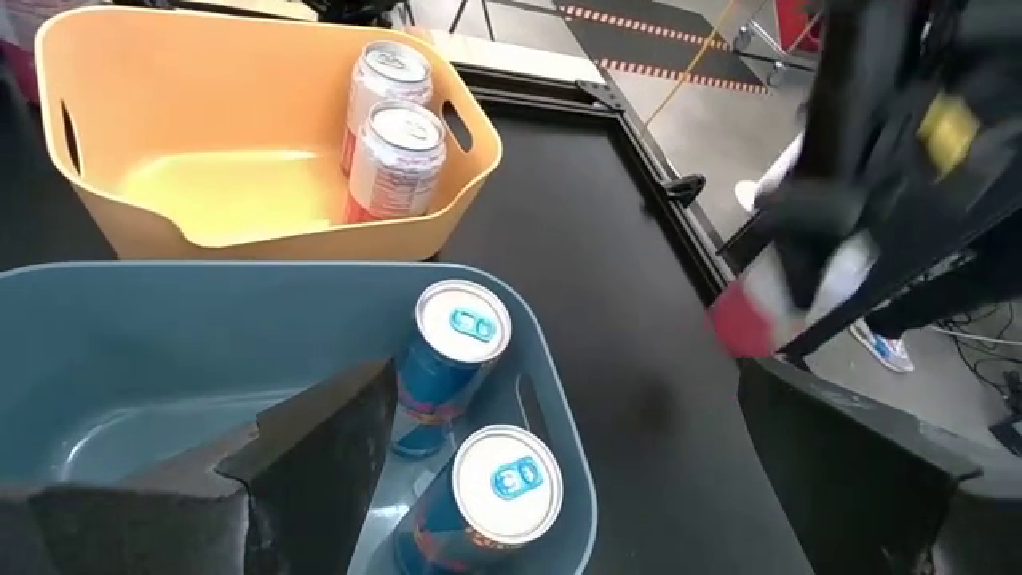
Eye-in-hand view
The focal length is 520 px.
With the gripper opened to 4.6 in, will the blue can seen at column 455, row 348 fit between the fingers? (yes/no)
yes
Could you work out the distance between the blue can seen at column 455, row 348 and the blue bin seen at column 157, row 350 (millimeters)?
Close to 170 mm.
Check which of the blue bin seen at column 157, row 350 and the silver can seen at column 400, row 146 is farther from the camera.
The silver can is the farther one.
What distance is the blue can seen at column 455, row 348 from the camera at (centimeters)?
The depth is 26 cm.
